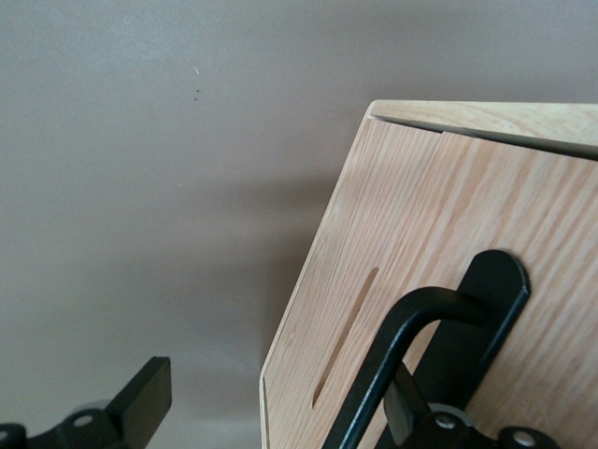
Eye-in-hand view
the spot at pixel x=298, y=317 depth value (mm):
351
camera range to the black bar handle at x=391, y=342 (mm):
125
range to the top drawer at x=439, y=235 (mm):
169
the spot at pixel x=419, y=204-to-spot at pixel x=18, y=51 depth gap (mm):
90
the spot at pixel x=206, y=86 or the spot at pixel x=210, y=315 in front:
spot at pixel x=206, y=86
the spot at pixel x=578, y=185 depth value (mm):
109
point-to-point distance the spot at pixel x=419, y=204–the black bar handle at x=391, y=342 (mm):
93
the spot at pixel x=302, y=126 depth (from camera) (mm):
338
